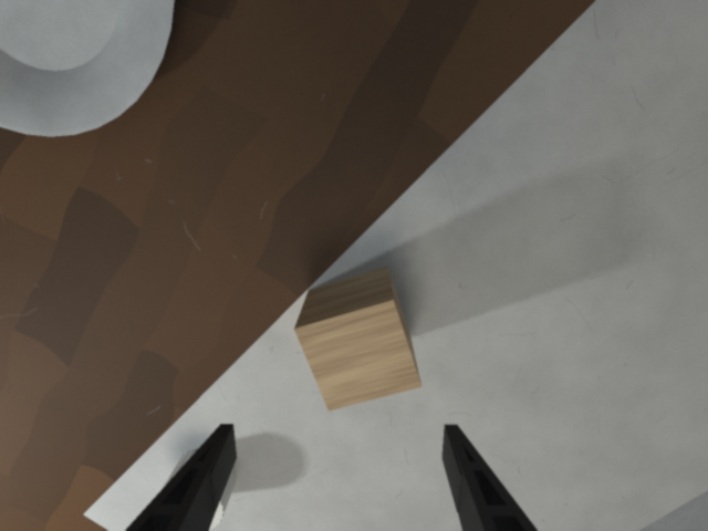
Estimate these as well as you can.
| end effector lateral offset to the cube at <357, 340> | Right by 8 mm |
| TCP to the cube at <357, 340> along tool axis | 49 mm |
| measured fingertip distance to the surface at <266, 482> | 180 mm |
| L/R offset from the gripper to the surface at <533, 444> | Right by 132 mm |
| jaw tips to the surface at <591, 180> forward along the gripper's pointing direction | 94 mm |
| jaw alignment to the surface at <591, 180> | Right by 137 mm, up by 94 mm |
